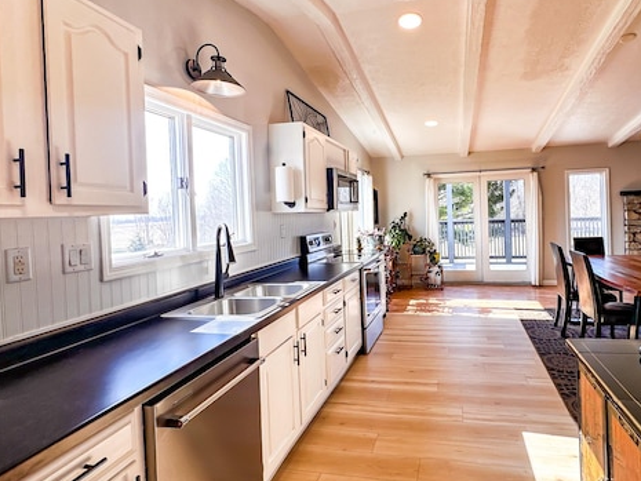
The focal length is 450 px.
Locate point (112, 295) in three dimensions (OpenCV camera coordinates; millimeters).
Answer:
(-883, 235, 1935)

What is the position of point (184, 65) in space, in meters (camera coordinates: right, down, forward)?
(-0.74, -0.96, 2.49)

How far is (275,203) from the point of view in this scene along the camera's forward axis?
353 cm

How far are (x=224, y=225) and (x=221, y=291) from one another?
1.39ft

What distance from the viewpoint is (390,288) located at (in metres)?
7.28

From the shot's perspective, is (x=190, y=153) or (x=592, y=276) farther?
(x=592, y=276)

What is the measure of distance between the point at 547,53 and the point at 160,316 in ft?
12.3

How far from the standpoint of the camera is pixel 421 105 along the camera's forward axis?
17.0ft

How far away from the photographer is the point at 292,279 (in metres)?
3.25

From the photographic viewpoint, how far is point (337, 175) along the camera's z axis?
13.9ft

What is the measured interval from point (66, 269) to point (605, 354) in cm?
200

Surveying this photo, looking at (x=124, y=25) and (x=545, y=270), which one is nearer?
(x=124, y=25)

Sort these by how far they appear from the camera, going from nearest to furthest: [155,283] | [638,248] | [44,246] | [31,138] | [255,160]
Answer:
[31,138] < [44,246] < [155,283] < [255,160] < [638,248]

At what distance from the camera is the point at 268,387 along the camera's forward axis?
2.04m

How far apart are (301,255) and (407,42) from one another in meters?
2.03

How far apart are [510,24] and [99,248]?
10.5 ft

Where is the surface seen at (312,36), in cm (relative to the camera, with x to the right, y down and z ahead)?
(-6, -164, 364)

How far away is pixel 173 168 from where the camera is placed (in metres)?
2.49

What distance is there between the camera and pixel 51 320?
1.63 metres

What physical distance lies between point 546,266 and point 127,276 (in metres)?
7.26

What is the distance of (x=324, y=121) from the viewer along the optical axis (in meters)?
4.88

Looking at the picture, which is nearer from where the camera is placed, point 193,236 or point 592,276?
point 193,236

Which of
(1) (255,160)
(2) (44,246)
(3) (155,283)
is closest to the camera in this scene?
(2) (44,246)
